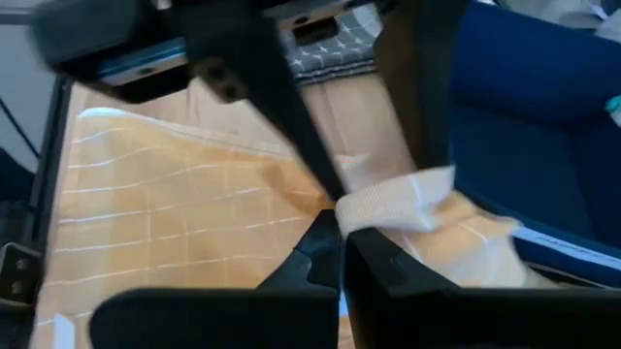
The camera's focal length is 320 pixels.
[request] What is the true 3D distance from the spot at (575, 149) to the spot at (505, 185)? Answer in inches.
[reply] I get 6.2 inches.
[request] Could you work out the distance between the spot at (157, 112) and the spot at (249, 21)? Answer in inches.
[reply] Looks like 12.7 inches.
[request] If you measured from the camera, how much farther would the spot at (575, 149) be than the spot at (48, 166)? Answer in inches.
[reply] By about 5.3 inches.
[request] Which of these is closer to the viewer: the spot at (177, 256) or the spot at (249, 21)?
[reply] The spot at (249, 21) is the nearer one.
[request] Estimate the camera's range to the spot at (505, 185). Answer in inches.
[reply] It's about 15.9 inches away.
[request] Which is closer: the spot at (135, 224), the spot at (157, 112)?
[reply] Pretty sure it's the spot at (135, 224).
